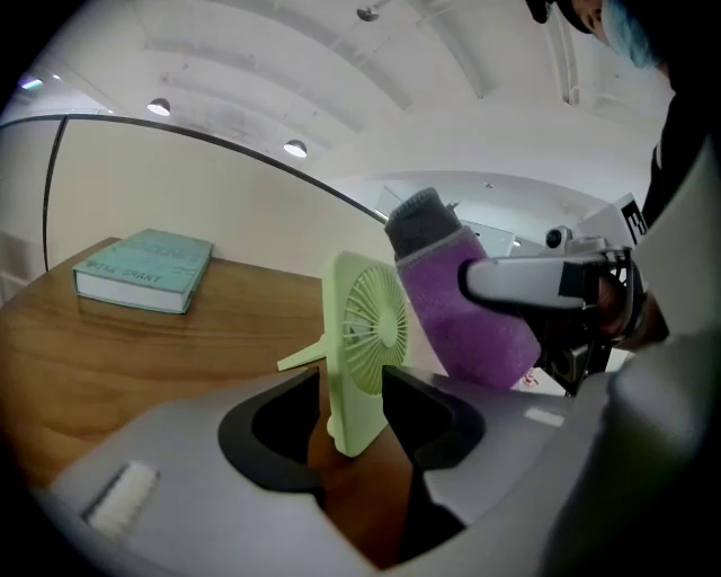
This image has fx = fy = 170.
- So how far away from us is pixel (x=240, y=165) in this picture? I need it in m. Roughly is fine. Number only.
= 0.30
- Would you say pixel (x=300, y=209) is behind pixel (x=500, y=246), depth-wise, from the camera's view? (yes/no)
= no
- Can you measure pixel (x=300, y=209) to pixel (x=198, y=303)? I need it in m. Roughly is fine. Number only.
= 0.34
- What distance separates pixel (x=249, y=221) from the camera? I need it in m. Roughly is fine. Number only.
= 0.36
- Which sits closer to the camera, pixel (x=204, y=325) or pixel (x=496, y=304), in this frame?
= pixel (x=496, y=304)
